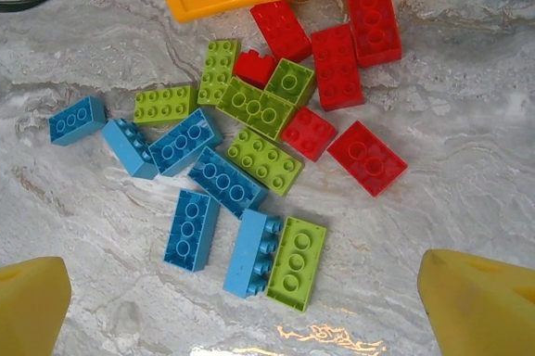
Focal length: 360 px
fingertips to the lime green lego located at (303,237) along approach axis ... 15 centimeters
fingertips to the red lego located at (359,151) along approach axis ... 16 centimeters
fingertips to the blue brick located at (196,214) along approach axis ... 18 centimeters
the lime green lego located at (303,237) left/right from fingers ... 5 centimeters right
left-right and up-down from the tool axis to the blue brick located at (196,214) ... 4 centimeters left / 12 centimeters down
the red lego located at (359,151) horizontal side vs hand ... right
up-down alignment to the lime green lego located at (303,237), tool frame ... 12 centimeters down
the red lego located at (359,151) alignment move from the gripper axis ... 9 centimeters right / 5 centimeters down
